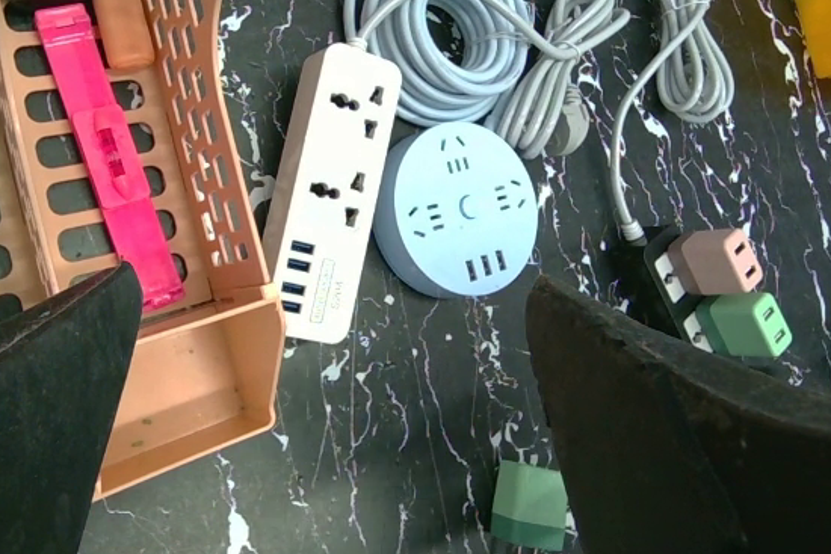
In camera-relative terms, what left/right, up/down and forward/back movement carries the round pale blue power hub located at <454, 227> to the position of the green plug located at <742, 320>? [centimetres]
20.6 right, then 6.6 down, then 4.9 forward
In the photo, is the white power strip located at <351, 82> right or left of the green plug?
left
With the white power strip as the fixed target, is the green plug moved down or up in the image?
up
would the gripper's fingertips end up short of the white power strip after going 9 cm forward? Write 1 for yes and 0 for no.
1
